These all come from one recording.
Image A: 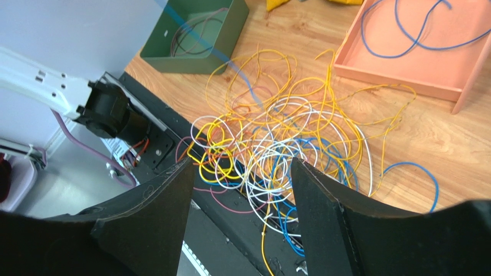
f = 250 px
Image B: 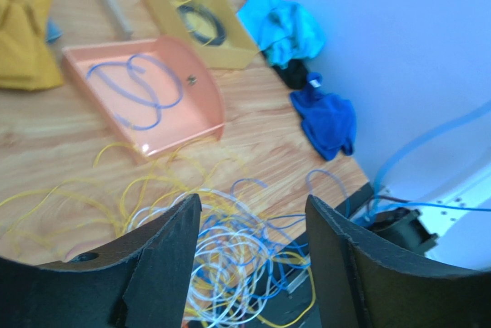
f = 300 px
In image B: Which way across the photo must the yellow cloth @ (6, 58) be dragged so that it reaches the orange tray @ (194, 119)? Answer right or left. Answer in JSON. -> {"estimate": "right"}
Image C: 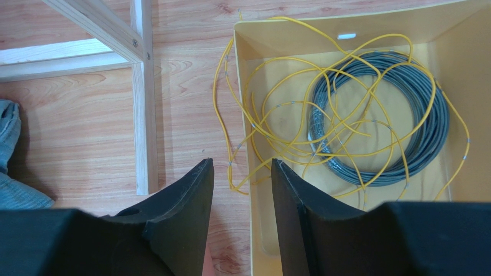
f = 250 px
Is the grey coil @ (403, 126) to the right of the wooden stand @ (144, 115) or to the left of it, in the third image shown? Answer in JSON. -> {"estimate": "right"}
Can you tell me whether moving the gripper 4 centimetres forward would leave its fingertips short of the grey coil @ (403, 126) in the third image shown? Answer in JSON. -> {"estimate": true}
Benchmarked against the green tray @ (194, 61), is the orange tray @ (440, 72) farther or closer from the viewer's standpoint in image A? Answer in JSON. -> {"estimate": "closer"}
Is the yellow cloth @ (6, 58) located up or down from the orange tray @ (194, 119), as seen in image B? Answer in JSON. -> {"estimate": "up"}
